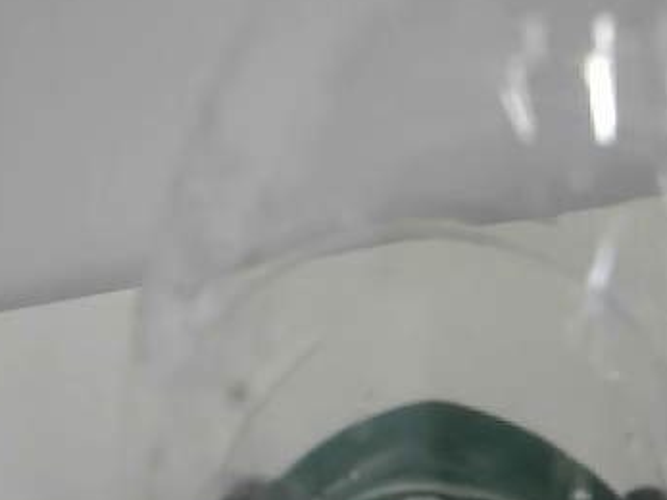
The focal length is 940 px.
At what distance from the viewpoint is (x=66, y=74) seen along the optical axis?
263 mm

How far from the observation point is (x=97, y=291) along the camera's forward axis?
0.974 feet

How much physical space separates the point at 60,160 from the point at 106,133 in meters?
0.01

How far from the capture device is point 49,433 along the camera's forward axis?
230 mm

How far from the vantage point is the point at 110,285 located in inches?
11.71

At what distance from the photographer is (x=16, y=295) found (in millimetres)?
287

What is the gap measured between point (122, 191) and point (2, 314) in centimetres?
4.7

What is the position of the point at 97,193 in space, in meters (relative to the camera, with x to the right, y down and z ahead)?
(-0.067, -0.016, 0.282)

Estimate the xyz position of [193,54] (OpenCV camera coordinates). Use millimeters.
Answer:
(-39, -55, 273)

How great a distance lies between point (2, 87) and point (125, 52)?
32 millimetres

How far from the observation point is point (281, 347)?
26.6 centimetres

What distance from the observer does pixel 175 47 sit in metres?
0.27

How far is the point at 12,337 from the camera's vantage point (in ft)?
0.86

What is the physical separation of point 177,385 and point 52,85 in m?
0.09

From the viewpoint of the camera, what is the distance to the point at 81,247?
28.8cm

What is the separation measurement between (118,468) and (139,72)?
0.362ft

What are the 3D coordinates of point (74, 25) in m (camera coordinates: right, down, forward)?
(-0.067, -0.058, 0.258)
